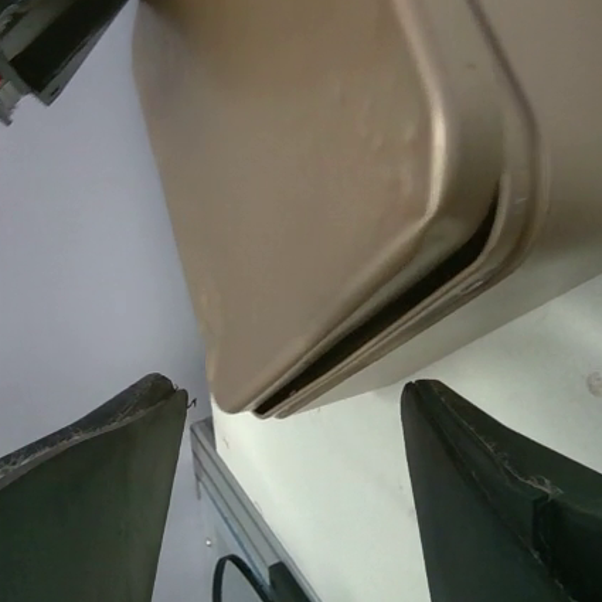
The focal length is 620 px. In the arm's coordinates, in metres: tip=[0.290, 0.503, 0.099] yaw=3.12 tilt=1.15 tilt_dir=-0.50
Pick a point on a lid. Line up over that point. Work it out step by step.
Lid: pixel (317, 87)
Spot straight below the gripper: (425, 351)
Error right in the picture ≈ -0.011 m
Error up in the picture ≈ 0.067 m
Picture right, in the arm's axes = (cos(yaw), sin(yaw)) = (cos(3.12), sin(3.12)) = (-1.000, 0.022)
Picture up, in the arm's axes = (-sin(yaw), cos(yaw)) = (-0.022, -1.000)
Move = error right × picture right + error up × picture up = -0.011 × (-1.000, 0.022) + 0.067 × (-0.022, -1.000) = (0.010, -0.067) m
New position = tip + move = (0.290, 0.503) + (0.010, -0.067) = (0.300, 0.436) m
Distance to move = √(0.010² + (-0.067)²) = 0.068 m
Lined up before moving (within 0.02 m)? 0.068 ≥ 0.02, so no
